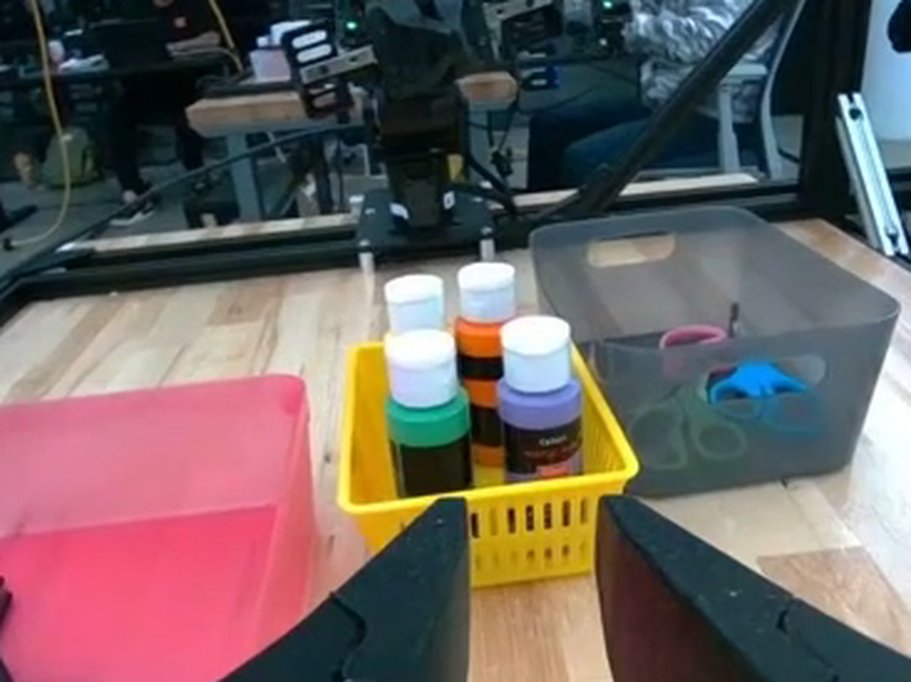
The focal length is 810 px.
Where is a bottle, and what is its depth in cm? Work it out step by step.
Pixel: (539, 398)
Opposite edges: (500, 398), (582, 398)
Apparent span = 582 - 500 = 82 px
True span ≈ 3.2 cm
Distance from the camera = focal length * true span / apparent span = 810 * 3.2 / 82 = 31.6 cm
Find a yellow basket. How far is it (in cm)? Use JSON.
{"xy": [532, 519], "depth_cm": 31.1}
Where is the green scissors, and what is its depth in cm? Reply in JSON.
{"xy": [681, 435], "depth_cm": 36.0}
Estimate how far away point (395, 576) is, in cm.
7.8
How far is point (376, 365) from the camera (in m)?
0.41
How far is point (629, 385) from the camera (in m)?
0.35
